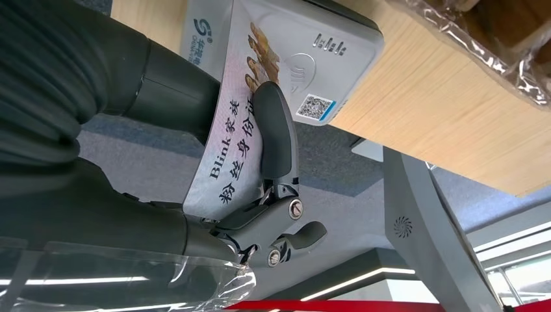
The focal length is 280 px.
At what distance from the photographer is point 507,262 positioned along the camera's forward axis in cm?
301.0

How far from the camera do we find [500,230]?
2.832m

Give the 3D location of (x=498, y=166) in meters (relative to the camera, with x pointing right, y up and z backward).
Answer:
(0.302, -0.008, -0.374)

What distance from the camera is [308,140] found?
1.459 metres

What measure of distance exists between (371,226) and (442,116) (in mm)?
2430

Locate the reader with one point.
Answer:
(305, 58)

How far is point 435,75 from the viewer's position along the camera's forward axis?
23.9 cm

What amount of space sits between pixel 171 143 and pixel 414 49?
1235mm

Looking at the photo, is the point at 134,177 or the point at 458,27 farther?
the point at 134,177

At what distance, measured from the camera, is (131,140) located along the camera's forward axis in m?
1.262

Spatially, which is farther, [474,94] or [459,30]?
[474,94]

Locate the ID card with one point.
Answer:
[227,140]

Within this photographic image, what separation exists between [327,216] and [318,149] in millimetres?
909

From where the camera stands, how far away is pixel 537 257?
2838 mm

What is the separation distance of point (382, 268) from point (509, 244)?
1.407 meters

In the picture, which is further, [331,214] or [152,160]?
[331,214]

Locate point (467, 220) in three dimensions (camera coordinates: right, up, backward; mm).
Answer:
(1892, -591, -2720)

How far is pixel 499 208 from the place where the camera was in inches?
99.92

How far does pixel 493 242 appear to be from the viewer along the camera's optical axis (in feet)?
9.433
